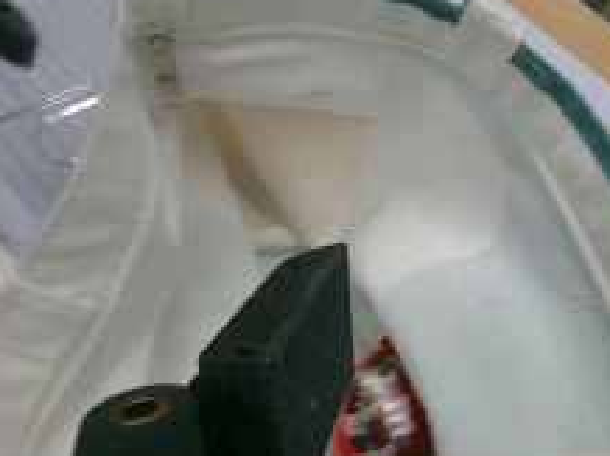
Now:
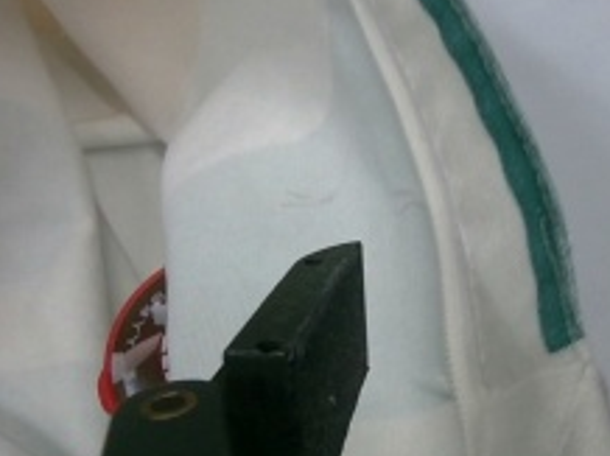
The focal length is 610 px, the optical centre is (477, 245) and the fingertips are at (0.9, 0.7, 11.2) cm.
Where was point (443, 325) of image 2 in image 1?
out of view
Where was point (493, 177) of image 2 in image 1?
out of view
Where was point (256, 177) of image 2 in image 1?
[449, 283]
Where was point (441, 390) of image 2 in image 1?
out of view
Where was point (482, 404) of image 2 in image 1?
out of view
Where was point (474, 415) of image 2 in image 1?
out of view
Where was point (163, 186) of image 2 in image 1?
[373, 286]
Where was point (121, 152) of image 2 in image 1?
[275, 254]
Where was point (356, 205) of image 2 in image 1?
[535, 306]
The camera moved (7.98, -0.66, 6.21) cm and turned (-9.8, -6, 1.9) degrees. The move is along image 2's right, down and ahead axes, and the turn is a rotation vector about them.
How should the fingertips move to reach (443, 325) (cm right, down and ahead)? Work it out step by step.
Match in image 1: out of view, so can't triangulate
Depth: about 13.2 cm
Right of the camera = (x - centre x) * depth / focal length = (443 - 477) * 13.2 / 610 = -0.7 cm
Down from the camera = (y - centre y) * depth / focal length = (325 - 245) * 13.2 / 610 = 1.7 cm
From the fingertips = (right, down, depth) - fingertips = (-0.7, 1.7, 13.2) - (0.9, 0.7, 11.2) = (-1.6, 1.0, 2.0) cm
Would the fingertips close on that exact spot? no
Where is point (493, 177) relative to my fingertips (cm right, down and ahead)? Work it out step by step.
Match in image 1: out of view, so can't triangulate
Depth: about 13.1 cm
Right of the camera = (x - centre x) * depth / focal length = (493 - 477) * 13.1 / 610 = 0.3 cm
Down from the camera = (y - centre y) * depth / focal length = (177 - 245) * 13.1 / 610 = -1.5 cm
From the fingertips = (right, down, depth) - fingertips = (0.3, -1.5, 13.1) - (0.9, 0.7, 11.2) = (-0.6, -2.2, 1.9) cm
Would the fingertips close on that exact spot? no
